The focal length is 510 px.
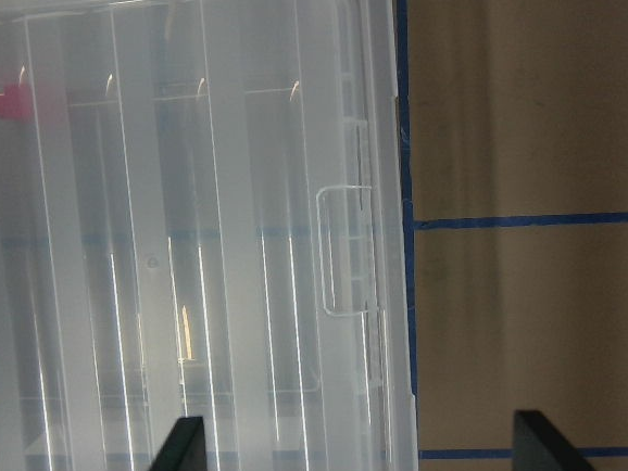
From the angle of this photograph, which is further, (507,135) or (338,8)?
(507,135)

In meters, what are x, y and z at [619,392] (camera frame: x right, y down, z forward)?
(0.311, 0.160, 0.507)

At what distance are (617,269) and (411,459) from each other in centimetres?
29.6

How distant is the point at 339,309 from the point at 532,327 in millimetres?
250

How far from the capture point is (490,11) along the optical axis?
19.34 inches

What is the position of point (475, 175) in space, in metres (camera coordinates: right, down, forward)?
(0.161, -0.060, 0.503)

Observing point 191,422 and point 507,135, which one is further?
point 507,135

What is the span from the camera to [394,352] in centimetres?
35.6

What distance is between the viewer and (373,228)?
0.351 metres

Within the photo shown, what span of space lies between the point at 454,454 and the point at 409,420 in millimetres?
203

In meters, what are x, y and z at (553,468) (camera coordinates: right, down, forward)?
(0.057, 0.055, 0.118)

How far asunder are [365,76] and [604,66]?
0.290 m

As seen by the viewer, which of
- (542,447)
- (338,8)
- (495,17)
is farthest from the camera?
(495,17)

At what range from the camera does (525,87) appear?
0.494m

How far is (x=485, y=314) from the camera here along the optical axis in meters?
0.512

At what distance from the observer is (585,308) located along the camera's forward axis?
504mm

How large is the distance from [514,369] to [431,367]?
0.274ft

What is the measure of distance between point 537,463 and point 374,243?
23.0 cm

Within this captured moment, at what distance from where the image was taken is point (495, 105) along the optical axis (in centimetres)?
49.7

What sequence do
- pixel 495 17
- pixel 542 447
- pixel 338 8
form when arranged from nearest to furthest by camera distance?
pixel 542 447
pixel 338 8
pixel 495 17

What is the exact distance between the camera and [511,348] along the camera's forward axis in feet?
1.681

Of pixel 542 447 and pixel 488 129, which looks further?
pixel 488 129

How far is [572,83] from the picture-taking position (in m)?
0.490
